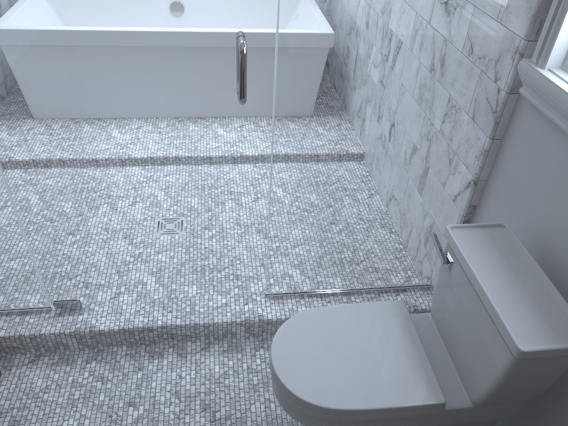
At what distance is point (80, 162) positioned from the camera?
382cm

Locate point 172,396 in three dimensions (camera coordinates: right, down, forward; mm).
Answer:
(-396, 655, 1753)

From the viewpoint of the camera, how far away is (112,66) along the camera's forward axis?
13.5 ft

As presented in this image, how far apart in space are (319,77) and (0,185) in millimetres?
2834

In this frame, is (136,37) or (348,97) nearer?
(136,37)

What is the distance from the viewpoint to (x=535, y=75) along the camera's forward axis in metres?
1.36

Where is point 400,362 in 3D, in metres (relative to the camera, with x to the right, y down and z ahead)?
(0.32, 0.42, 1.38)

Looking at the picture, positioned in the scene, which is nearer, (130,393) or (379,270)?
(130,393)

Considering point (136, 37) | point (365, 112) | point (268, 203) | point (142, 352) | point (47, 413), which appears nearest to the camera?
point (47, 413)

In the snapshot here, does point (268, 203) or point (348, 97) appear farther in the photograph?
point (348, 97)

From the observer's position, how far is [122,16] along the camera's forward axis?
4.67 meters

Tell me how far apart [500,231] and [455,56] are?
116 inches

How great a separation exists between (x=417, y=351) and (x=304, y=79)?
3.54 m

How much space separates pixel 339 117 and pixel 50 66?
8.43ft

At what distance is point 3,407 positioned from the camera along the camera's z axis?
1688 mm

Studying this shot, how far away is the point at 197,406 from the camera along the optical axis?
173 cm

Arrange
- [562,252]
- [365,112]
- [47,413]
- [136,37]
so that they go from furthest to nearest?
[365,112] > [136,37] > [47,413] > [562,252]

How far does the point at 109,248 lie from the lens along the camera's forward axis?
3.38m

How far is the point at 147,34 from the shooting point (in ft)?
13.5

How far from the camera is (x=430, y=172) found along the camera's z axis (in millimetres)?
4032

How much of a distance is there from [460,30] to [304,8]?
5.52ft

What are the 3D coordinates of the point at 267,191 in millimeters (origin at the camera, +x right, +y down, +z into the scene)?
(-130, -170, 3918)

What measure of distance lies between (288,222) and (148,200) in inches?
41.9
